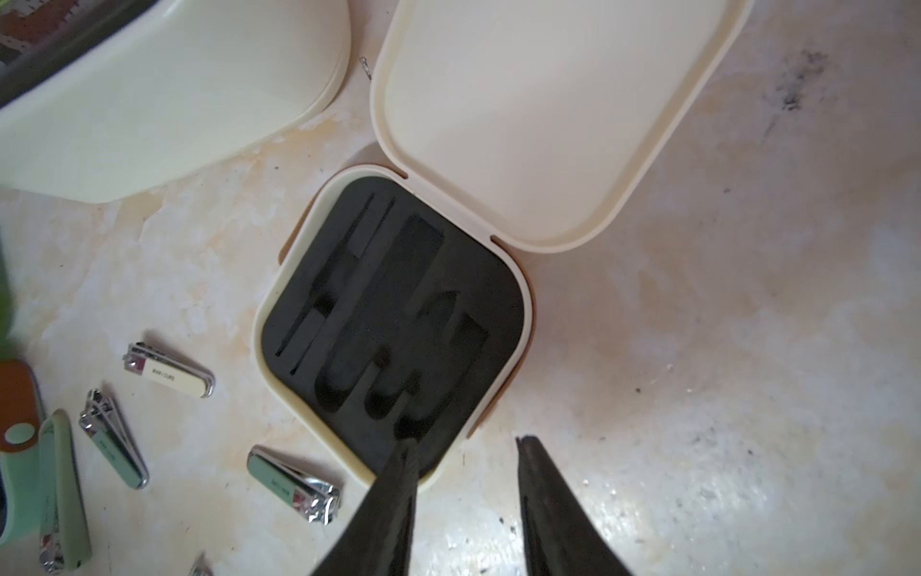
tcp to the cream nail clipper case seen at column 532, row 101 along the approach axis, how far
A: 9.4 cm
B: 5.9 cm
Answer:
A
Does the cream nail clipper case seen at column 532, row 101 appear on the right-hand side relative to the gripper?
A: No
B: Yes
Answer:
B
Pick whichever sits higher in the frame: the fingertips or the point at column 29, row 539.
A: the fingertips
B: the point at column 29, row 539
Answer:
A
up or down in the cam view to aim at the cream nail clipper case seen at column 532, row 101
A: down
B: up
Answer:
B
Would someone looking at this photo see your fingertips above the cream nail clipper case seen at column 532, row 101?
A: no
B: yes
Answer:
A
